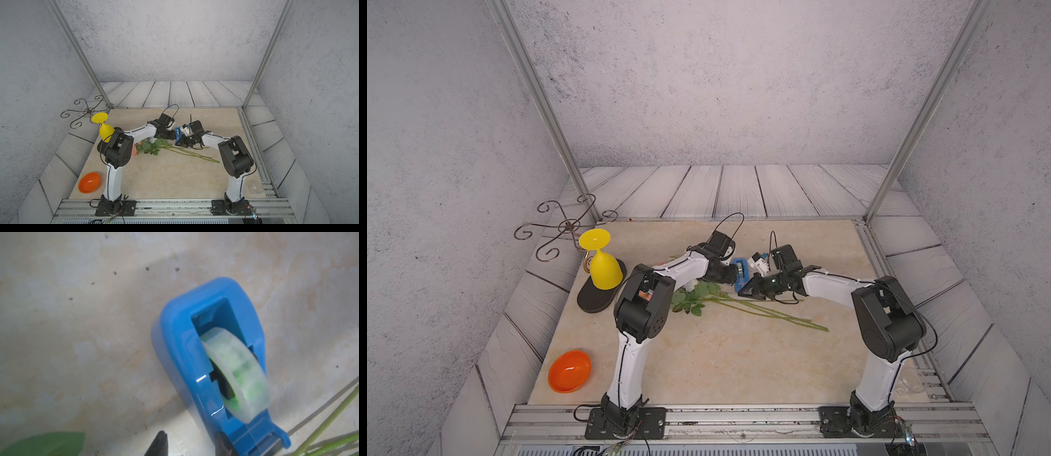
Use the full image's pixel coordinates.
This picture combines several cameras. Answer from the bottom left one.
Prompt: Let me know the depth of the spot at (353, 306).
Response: 16.1 centimetres or so.

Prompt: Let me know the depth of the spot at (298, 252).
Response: 14.2 centimetres or so.

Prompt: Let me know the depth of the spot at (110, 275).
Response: 10.0 centimetres or so.

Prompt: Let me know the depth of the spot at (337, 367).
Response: 15.3 centimetres or so.

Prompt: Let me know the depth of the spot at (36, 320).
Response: 8.9 centimetres or so.

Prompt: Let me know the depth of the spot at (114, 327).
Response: 10.0 centimetres or so.

